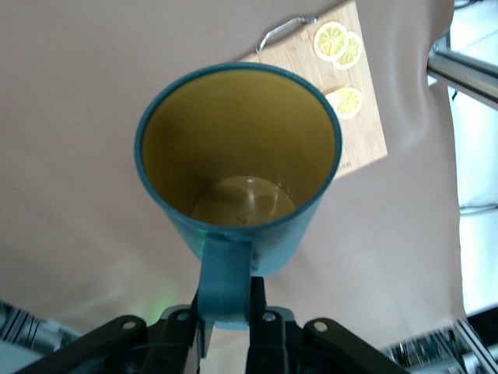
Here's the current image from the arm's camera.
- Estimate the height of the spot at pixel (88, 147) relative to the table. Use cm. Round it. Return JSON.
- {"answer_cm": 0}
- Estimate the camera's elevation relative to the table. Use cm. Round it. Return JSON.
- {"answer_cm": 55}
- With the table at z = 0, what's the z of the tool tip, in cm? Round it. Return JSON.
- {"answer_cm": 45}
